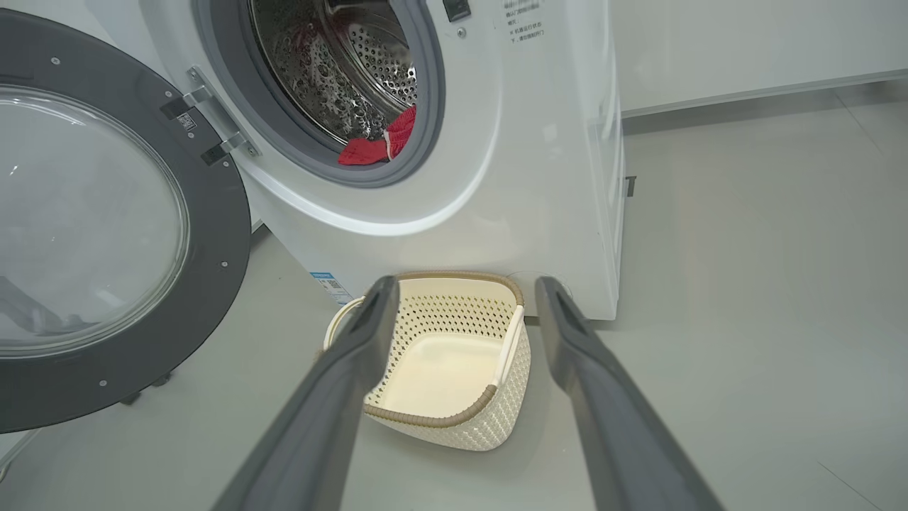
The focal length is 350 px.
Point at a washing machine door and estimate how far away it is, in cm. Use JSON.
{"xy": [212, 233], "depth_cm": 49.4}
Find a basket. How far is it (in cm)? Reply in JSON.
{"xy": [440, 419], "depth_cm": 39.7}
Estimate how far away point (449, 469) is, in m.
0.485
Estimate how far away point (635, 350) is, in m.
0.509
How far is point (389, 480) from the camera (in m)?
0.504
